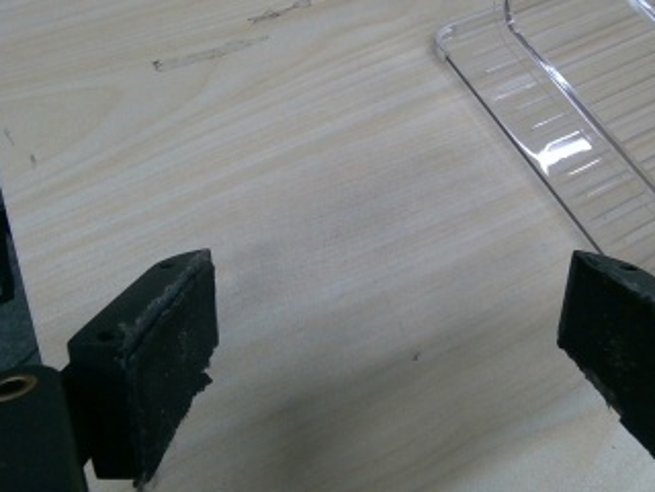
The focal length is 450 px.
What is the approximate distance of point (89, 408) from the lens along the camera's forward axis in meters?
0.069

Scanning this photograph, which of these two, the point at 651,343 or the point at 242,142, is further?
the point at 242,142

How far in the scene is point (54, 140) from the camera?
17.5 cm

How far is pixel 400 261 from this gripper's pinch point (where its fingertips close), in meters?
0.042

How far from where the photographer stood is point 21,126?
0.177 m

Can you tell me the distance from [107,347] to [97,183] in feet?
0.394

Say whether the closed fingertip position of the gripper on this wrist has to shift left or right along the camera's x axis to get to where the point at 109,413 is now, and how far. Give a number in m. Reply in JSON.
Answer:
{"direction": "left", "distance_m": 0.049}

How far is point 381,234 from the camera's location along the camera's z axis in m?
0.158

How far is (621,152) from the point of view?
169 mm

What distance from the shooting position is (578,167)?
167mm

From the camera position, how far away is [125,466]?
72 mm

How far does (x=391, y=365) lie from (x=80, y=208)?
12.3 centimetres

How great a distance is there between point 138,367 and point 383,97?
14.6 centimetres

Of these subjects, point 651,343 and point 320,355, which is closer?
point 651,343

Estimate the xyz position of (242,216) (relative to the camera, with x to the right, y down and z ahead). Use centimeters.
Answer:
(-3.0, -1.1, 16.2)

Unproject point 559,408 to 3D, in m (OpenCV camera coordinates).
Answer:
(0.073, 0.051, 0.135)

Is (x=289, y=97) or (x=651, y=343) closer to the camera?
(x=651, y=343)

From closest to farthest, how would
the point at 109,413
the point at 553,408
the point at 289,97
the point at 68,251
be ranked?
the point at 109,413, the point at 553,408, the point at 68,251, the point at 289,97

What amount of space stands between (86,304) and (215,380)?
0.167 ft

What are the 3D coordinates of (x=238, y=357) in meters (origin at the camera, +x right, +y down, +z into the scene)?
(-0.028, 0.036, 0.143)

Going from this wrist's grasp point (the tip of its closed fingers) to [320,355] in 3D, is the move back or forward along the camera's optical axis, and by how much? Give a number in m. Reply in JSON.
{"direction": "forward", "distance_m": 0.030}

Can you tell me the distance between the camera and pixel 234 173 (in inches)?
6.62

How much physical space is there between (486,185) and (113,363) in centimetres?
14.0

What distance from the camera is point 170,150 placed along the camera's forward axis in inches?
6.78

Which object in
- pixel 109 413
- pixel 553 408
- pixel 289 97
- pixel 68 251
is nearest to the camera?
pixel 109 413

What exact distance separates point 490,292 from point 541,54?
0.113 metres

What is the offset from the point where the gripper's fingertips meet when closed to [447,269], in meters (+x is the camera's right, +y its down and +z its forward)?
(0.026, 0.001, 0.040)
